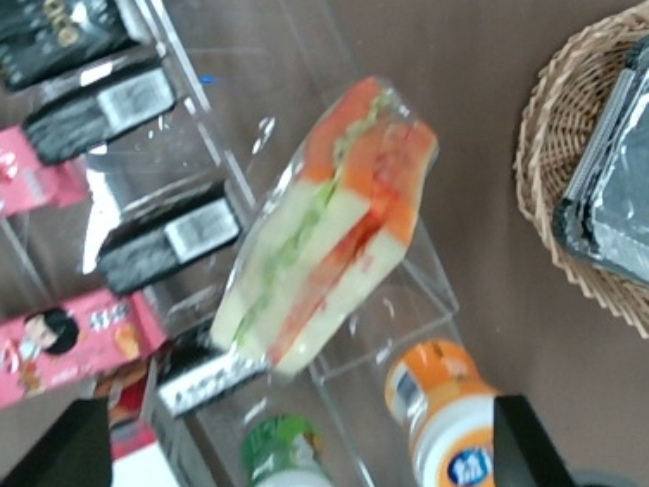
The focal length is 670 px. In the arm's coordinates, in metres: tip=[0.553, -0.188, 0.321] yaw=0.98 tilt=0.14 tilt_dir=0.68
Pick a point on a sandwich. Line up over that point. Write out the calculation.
Sandwich: at (327, 218)
Going straight down, the gripper lands at: (288, 269)
Error right in the image: about 0.013 m
Error up in the image: about 0.026 m
Image right, in the arm's axes = (cos(yaw), sin(yaw)) = (cos(0.98), sin(0.98)) = (0.557, 0.830)
Image up, in the arm's axes = (-sin(yaw), cos(yaw)) = (-0.830, 0.557)
Move = error right * image right + error up * image up = 0.013 * (0.557, 0.830) + 0.026 * (-0.830, 0.557) = (-0.014, 0.025) m
Goal = tip + move = (0.553, -0.188) + (-0.014, 0.025) = (0.539, -0.163) m
Length of the move = sqrt((-0.014)^2 + 0.025^2) = 0.029 m
Lined up before moving (within 0.02 m)? 0.029 >= 0.02, so no
